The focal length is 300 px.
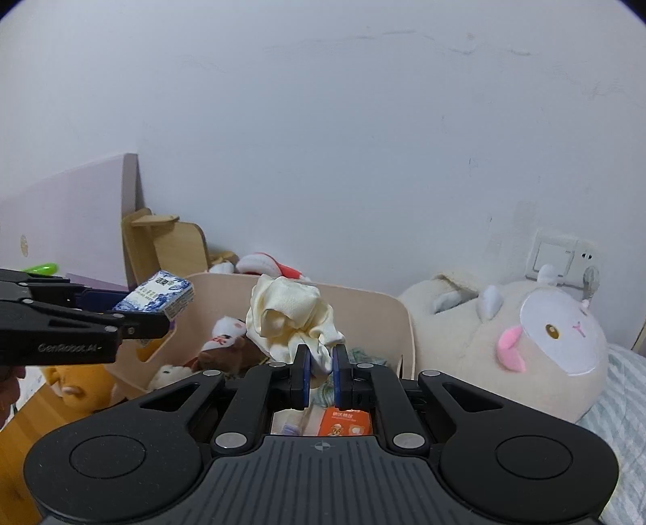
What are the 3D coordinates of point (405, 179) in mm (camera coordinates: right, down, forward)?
(125, -159, 427)

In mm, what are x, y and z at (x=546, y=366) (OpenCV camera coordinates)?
(201, 75, 210)

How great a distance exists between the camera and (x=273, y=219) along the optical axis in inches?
20.44

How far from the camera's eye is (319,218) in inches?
19.52

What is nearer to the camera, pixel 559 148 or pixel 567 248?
pixel 559 148

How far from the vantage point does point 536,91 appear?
0.965 ft

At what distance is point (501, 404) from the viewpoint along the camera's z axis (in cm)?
6.7

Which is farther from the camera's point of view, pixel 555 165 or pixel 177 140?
pixel 177 140

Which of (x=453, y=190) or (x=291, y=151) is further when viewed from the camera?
(x=291, y=151)

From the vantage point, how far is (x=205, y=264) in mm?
515

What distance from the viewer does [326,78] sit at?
14.95 inches

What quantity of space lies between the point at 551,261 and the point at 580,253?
0.07 m

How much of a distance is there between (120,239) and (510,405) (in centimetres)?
69.0

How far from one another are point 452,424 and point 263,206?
0.50 m

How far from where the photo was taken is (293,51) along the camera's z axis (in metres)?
0.37

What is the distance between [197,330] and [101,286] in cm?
43.0

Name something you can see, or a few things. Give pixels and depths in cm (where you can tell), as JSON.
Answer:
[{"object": "beige plastic bin", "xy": [363, 311], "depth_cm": 34.9}, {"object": "plain white wall", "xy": [323, 141], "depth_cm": 43.2}, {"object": "cream satin scrunchie", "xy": [291, 318]}]

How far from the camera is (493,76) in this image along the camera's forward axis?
309mm
